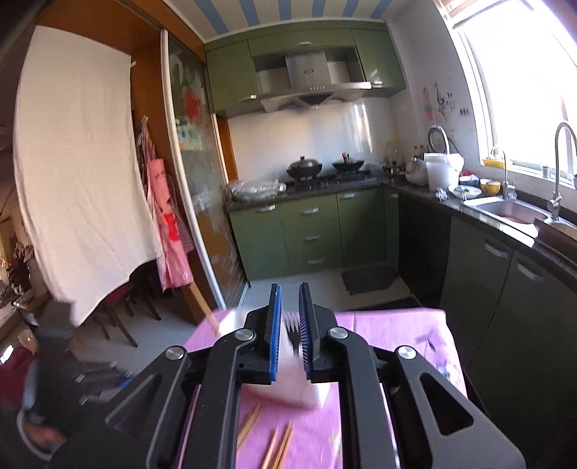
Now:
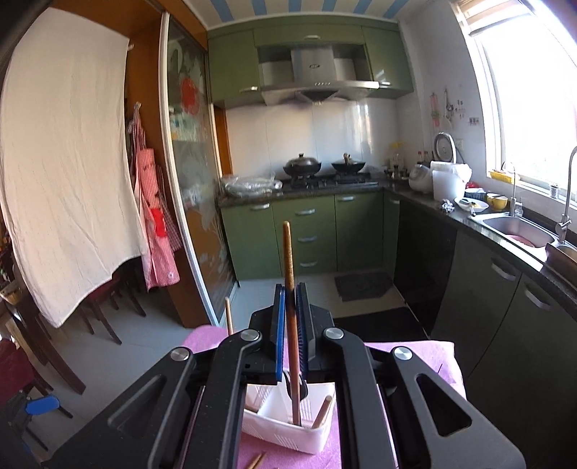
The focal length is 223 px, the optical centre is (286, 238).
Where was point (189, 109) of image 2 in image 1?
[193, 119]
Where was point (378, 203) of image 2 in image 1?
[379, 198]
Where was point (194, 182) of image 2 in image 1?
[203, 188]
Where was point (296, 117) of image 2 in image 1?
[296, 122]
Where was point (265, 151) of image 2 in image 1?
[268, 156]
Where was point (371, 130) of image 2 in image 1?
[369, 129]
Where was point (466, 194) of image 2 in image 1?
[460, 182]
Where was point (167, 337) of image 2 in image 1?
[181, 338]
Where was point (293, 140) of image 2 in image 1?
[294, 144]
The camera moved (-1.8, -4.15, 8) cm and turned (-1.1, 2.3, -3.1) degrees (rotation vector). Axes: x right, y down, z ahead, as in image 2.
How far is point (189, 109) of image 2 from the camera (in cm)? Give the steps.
In image 1: (193, 119)
Lens distortion: too large to triangulate
Depth by eye ~ 119.4 cm
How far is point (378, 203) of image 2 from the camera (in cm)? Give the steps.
In image 1: (379, 198)
Lens distortion: too large to triangulate
Depth by eye ~ 160.3 cm
